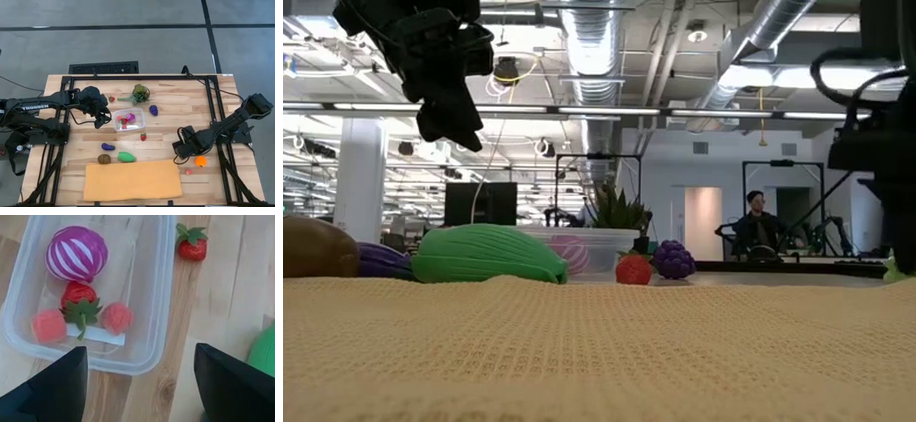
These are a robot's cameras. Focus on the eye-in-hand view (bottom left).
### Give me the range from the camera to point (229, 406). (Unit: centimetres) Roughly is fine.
about 8 cm

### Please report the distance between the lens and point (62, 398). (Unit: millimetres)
about 72 mm

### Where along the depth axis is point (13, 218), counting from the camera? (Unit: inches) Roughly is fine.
about 10 in

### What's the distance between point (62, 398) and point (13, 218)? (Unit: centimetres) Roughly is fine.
about 25 cm

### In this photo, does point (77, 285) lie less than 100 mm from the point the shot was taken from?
no

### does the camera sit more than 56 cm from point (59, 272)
no

